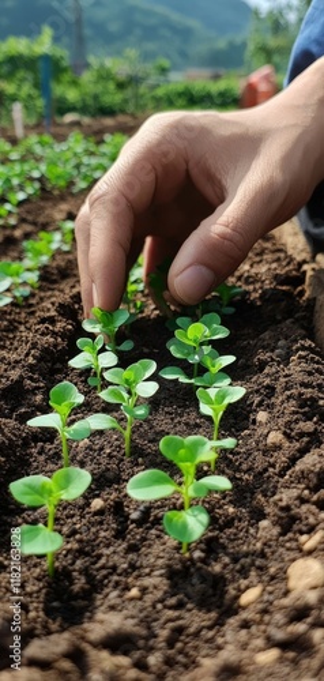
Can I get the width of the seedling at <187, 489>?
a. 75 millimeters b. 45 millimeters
b.
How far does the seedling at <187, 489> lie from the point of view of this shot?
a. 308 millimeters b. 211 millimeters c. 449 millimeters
c.
